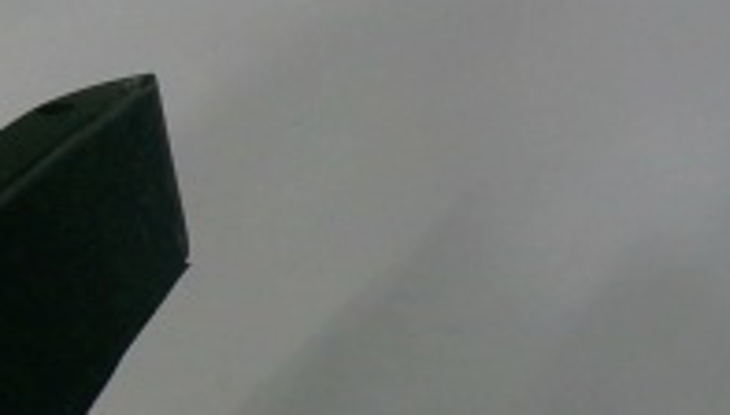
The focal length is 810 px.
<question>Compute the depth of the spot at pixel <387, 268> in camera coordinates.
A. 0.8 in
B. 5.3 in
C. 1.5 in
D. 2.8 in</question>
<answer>B</answer>
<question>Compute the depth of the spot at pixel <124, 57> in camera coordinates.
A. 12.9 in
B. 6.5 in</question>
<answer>B</answer>
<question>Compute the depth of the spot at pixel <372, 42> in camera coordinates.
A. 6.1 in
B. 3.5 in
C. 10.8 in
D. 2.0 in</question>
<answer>A</answer>
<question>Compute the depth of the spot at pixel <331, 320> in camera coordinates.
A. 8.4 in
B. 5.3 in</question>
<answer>B</answer>
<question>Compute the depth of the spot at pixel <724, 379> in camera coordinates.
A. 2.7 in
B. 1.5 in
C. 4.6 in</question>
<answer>C</answer>
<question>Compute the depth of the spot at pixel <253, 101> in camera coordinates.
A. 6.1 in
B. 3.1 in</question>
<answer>A</answer>
